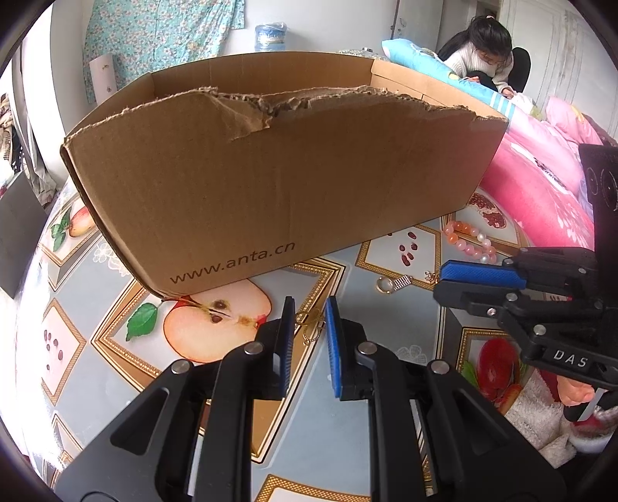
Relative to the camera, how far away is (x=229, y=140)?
7.5cm

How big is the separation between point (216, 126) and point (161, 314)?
11.8 cm

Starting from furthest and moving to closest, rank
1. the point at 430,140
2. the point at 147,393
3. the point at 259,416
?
the point at 430,140
the point at 259,416
the point at 147,393

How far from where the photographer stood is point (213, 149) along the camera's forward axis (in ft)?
0.24

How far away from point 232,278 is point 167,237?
0.176 ft

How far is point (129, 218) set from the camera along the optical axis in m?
0.08

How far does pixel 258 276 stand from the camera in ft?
0.49

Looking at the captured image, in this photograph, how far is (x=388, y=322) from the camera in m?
0.14

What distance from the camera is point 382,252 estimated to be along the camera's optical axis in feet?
0.56

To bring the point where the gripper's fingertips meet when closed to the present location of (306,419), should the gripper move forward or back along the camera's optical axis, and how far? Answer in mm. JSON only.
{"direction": "back", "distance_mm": 34}

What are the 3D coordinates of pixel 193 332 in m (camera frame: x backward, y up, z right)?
(-0.120, -0.051, -0.069)

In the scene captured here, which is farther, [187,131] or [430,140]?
[430,140]

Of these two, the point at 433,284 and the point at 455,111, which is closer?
the point at 455,111

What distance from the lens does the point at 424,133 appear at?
0.11 m

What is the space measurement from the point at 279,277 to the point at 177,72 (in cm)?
24.9

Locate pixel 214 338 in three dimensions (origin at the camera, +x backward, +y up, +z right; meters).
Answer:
(-0.120, -0.053, -0.055)

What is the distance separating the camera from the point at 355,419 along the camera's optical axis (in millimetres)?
97

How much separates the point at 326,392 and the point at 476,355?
104 millimetres

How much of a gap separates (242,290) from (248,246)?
0.03 m

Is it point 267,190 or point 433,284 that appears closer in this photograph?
point 267,190

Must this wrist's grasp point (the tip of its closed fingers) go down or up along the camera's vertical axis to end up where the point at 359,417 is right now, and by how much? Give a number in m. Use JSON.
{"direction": "down", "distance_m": 0.055}

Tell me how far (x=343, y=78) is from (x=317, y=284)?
0.28 m

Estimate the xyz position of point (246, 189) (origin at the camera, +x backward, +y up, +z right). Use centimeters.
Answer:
(-9.5, 2.4, -2.7)

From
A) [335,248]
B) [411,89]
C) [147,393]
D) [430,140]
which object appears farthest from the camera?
[411,89]

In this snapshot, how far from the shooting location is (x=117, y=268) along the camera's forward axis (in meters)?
0.14

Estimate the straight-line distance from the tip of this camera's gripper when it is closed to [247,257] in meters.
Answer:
0.04

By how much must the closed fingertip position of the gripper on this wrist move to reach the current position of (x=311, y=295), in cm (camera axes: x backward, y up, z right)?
(-1.4, 0.4, 0.1)
